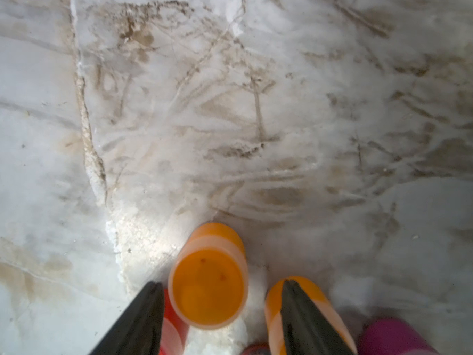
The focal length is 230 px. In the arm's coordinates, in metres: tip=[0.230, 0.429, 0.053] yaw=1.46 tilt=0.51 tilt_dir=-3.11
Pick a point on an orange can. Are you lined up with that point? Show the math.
Orange can: pixel (208, 292)
Going straight down, the gripper lands at: (225, 287)
Gap right in the picture: about -0.008 m
Gap up in the picture: about -0.002 m
Picture right, in the arm's axes = (cos(yaw), sin(yaw)) = (cos(1.46), sin(1.46)) = (0.111, 0.994)
Picture up, in the arm's axes = (-sin(yaw), cos(yaw)) = (-0.994, 0.111)
Move = gap right * picture right + gap up * picture up = -0.008 * (0.111, 0.994) + (-0.002) * (-0.994, 0.111) = (0.001, -0.008) m
New position = tip + move = (0.230, 0.429) + (0.001, -0.008) = (0.231, 0.421) m
Length of the move = sqrt(0.001^2 + (-0.008)^2) = 0.008 m
Lined up (within 0.02 m)? 0.008 < 0.02, so yes
